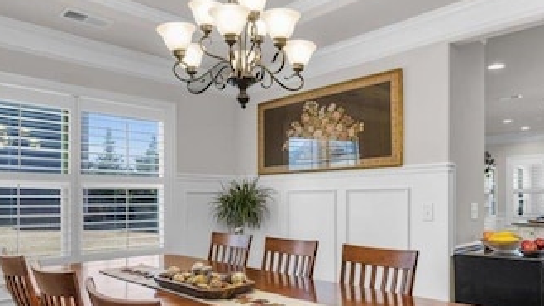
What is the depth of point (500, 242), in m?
3.220
